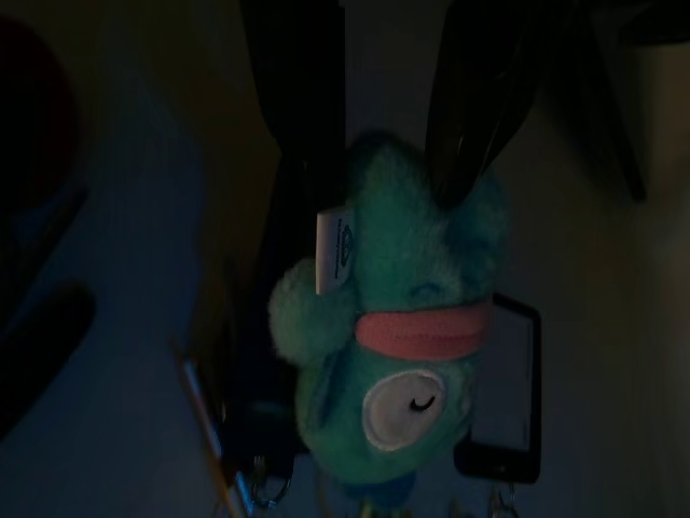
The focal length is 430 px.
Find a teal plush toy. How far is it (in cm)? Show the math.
Location: (382, 348)
Edges: (271, 299), (481, 340)
Size in pixels = √((481 − 271)² + (340 − 299)²) = 214 px
True size ≈ 5.4 cm
Distance = focal length × true size ÷ size in pixels = 430 × 5.4 ÷ 214 = 10.9 cm
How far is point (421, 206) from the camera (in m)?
0.091
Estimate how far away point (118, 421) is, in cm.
12.2
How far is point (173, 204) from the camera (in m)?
0.148
